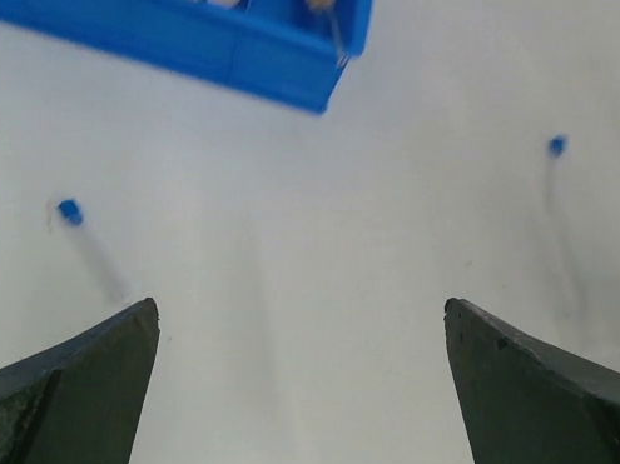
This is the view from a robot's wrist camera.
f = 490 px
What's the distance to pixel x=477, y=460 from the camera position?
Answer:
Approximately 120 millimeters.
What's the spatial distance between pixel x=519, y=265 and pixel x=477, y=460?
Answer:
About 355 millimeters, straight-line.
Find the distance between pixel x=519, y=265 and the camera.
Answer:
Its depth is about 442 millimeters.
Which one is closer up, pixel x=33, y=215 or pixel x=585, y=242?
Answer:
It's pixel x=33, y=215.
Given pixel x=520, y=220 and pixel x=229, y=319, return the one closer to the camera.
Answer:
Pixel x=229, y=319 is nearer.
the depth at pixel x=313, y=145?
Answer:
430 millimeters.
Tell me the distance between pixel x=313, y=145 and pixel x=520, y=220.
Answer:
About 208 millimeters apart.
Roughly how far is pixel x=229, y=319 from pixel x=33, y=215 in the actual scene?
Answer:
Around 158 millimeters.
